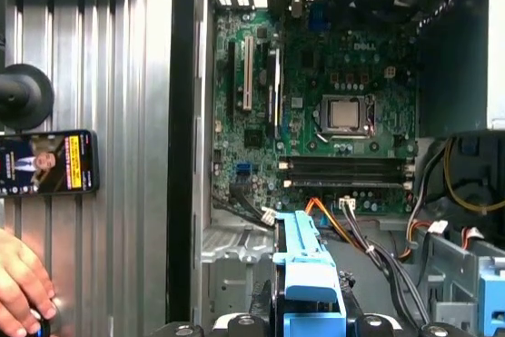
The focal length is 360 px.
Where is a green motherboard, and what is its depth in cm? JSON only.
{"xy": [344, 86], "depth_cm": 42.8}
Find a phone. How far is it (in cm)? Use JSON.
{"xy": [35, 163], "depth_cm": 44.2}
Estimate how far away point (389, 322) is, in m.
0.111
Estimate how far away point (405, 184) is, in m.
0.416
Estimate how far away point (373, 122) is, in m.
0.432
